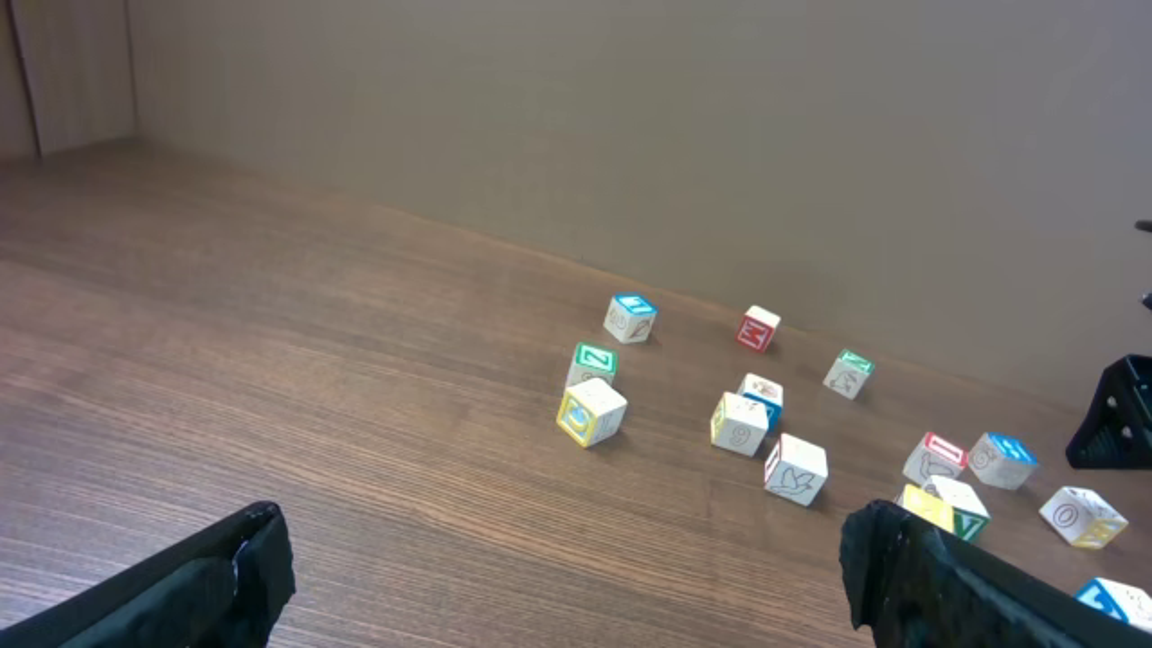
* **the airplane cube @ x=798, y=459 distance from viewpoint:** 375 millimetres
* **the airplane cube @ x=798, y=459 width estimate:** 35 millimetres
